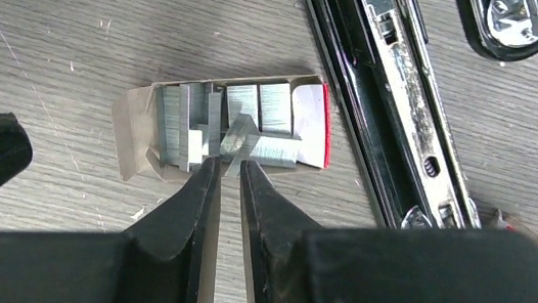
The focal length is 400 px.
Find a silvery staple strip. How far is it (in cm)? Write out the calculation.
Position in the image: (276, 94)
Edge pixels: (275, 84), (276, 132)
Size in the image = sqrt((276 - 275)**2 + (132 - 84)**2) = 48 px
Actual size ~ 2.0 cm
Distance from the camera = focal length * actual size / size in the image = 400 * 2.0 / 48 = 16.7 cm
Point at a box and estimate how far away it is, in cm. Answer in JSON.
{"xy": [135, 107], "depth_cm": 16.5}
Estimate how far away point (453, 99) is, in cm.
17.4
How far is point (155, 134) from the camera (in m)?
0.167
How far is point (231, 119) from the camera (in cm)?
16.3
